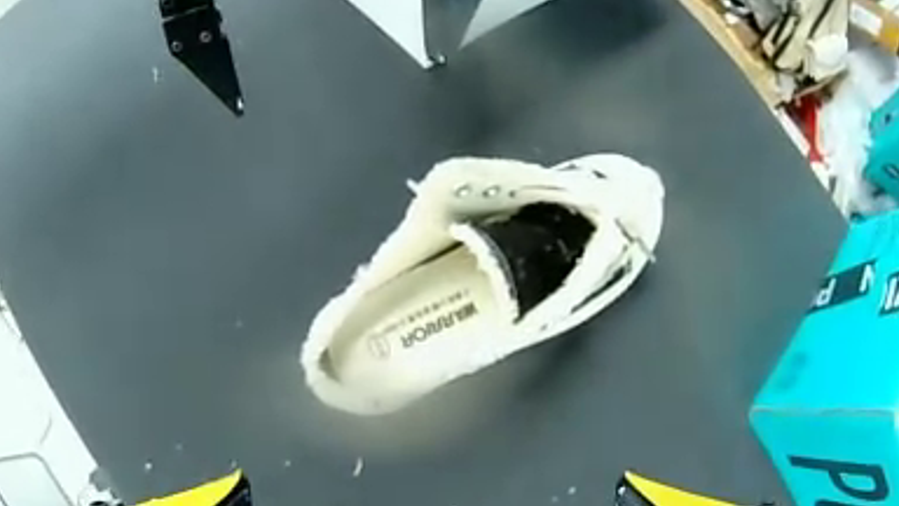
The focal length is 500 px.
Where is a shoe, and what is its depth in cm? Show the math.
Position in the image: (506, 254)
Opposite edges: (433, 170), (516, 353)
Size in pixels = sqrt((516 - 433)^2 + (353 - 170)^2) = 201 px
Actual size: about 9.9 cm
Distance = focal length * actual size / size in pixels = 500 * 9.9 / 201 = 24.6 cm
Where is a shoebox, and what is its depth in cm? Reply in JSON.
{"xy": [822, 418], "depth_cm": 26.7}
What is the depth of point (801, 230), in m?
0.39
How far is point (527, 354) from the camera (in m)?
0.33
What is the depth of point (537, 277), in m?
0.27
